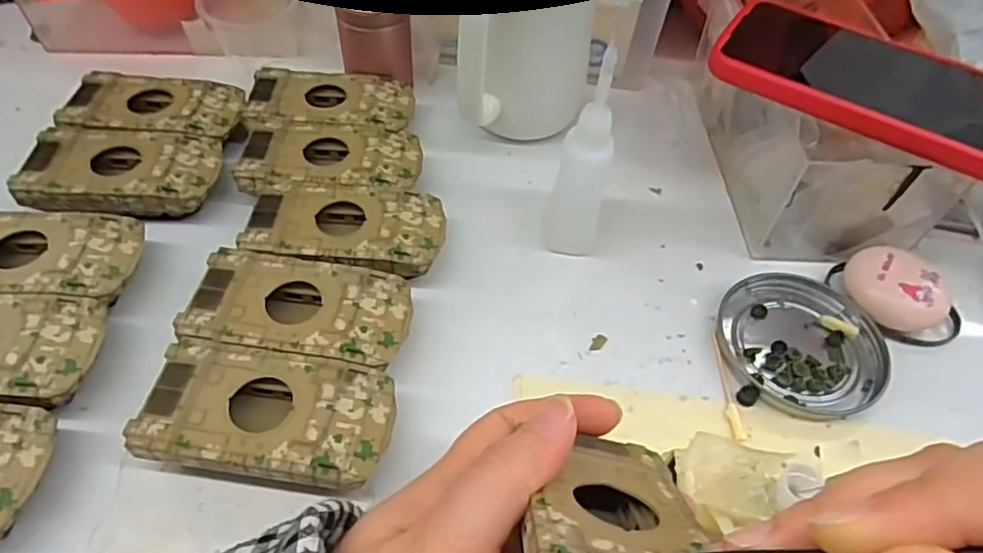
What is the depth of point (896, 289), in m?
0.310
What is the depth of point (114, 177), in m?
0.331
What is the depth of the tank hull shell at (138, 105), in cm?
37.6
